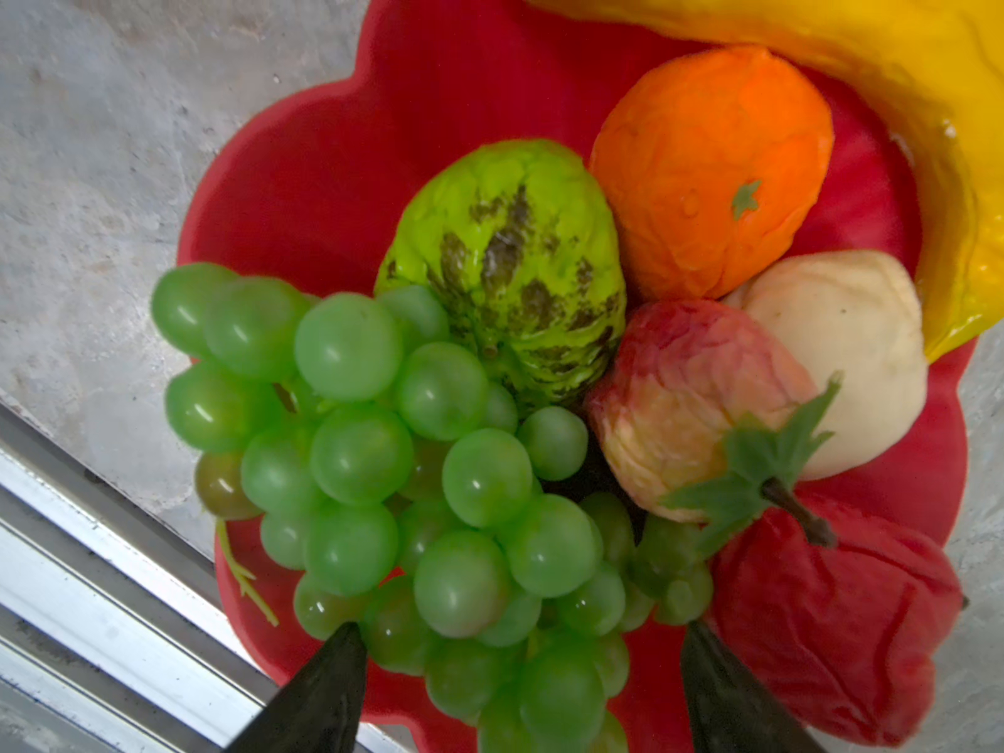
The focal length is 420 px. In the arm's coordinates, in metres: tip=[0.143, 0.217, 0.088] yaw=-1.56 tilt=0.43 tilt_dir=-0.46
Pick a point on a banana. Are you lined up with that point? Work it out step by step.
Banana: pixel (981, 164)
Going straight down, the gripper lands at: (486, 511)
Gap right in the image ≈ 0.119 m
Gap up in the image ≈ 0.106 m
Image right, in the arm's axes = (cos(yaw), sin(yaw)) = (cos(-1.56), sin(-1.56)) = (0.011, -1.000)
Image up, in the arm's axes = (-sin(yaw), cos(yaw)) = (1.000, 0.011)
Move = gap right * image right + gap up * image up = 0.119 * (0.011, -1.000) + 0.106 * (1.000, 0.011) = (0.107, -0.118) m
Target = tip + move = (0.143, 0.217) + (0.107, -0.118) = (0.250, 0.099) m
Length of the move = sqrt(0.107^2 + (-0.118)^2) = 0.159 m
Lined up (within 0.02 m)? 0.159 >= 0.02, so no
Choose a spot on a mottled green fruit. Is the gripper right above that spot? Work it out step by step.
Mottled green fruit: pixel (511, 261)
Going straight down, the gripper lands at: (486, 511)
Gap right in the image ≈ -0.004 m
Gap up in the image ≈ 0.077 m
Image right, in the arm's axes = (cos(yaw), sin(yaw)) = (cos(-1.56), sin(-1.56)) = (0.011, -1.000)
Image up, in the arm's axes = (-sin(yaw), cos(yaw)) = (1.000, 0.011)
Move = gap right * image right + gap up * image up = -0.004 * (0.011, -1.000) + 0.077 * (1.000, 0.011) = (0.077, 0.005) m
Target = tip + move = (0.143, 0.217) + (0.077, 0.005) = (0.220, 0.222) m
Length of the move = sqrt(0.077^2 + 0.005^2) = 0.077 m
Lined up (within 0.02 m)? 0.077 >= 0.02, so no
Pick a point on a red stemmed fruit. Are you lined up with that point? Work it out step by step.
Red stemmed fruit: pixel (853, 619)
Going straight down, the gripper lands at: (486, 511)
Gap right in the image ≈ 0.090 m
Gap up in the image ≈ -0.006 m
Image right, in the arm's axes = (cos(yaw), sin(yaw)) = (cos(-1.56), sin(-1.56)) = (0.011, -1.000)
Image up, in the arm's axes = (-sin(yaw), cos(yaw)) = (1.000, 0.011)
Move = gap right * image right + gap up * image up = 0.090 * (0.011, -1.000) + (-0.006) * (1.000, 0.011) = (-0.005, -0.090) m
Target = tip + move = (0.143, 0.217) + (-0.005, -0.090) = (0.138, 0.127) m
Length of the move = sqrt((-0.005)^2 + (-0.090)^2) = 0.090 m
Lined up (within 0.02 m)? 0.090 >= 0.02, so no
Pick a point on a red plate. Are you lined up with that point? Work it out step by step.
Red plate: pixel (304, 170)
Going straight down, the gripper lands at: (486, 511)
Gap right in the image ≈ -0.052 m
Gap up in the image ≈ 0.102 m
Image right, in the arm's axes = (cos(yaw), sin(yaw)) = (cos(-1.56), sin(-1.56)) = (0.011, -1.000)
Image up, in the arm's axes = (-sin(yaw), cos(yaw)) = (1.000, 0.011)
Move = gap right * image right + gap up * image up = -0.052 * (0.011, -1.000) + 0.102 * (1.000, 0.011) = (0.101, 0.053) m
Target = tip + move = (0.143, 0.217) + (0.101, 0.053) = (0.244, 0.270) m
Length of the move = sqrt(0.101^2 + 0.053^2) = 0.114 m
Lined up (within 0.02 m)? 0.114 >= 0.02, so no
